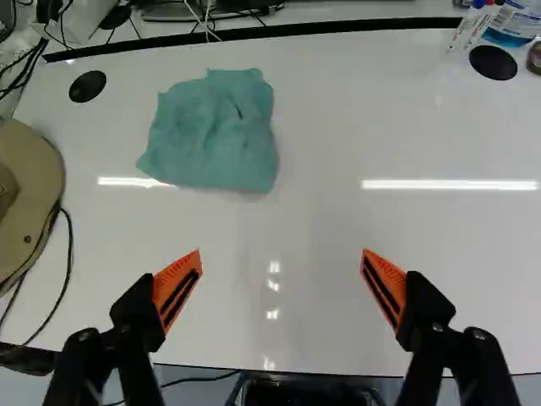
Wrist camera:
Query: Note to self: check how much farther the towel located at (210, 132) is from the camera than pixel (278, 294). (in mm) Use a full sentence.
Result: In this image, the towel located at (210, 132) is behind pixel (278, 294) by roughly 44 millimeters.
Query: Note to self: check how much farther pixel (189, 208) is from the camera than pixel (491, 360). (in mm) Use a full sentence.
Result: In this image, pixel (189, 208) is behind pixel (491, 360) by roughly 240 millimeters.
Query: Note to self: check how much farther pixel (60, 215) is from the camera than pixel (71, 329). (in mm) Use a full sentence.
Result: In this image, pixel (60, 215) is behind pixel (71, 329) by roughly 54 millimeters.
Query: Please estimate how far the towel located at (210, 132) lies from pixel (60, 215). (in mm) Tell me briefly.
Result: Straight-line distance, the towel located at (210, 132) to pixel (60, 215): 306 millimeters.
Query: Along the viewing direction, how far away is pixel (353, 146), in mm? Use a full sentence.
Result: Along the camera's viewing axis, pixel (353, 146) is 335 millimeters out.
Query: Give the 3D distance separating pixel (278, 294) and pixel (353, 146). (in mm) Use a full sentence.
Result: Pixel (278, 294) and pixel (353, 146) sit about 261 millimeters from each other.
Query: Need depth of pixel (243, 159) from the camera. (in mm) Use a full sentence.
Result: The estimated depth of pixel (243, 159) from the camera is 313 millimeters.
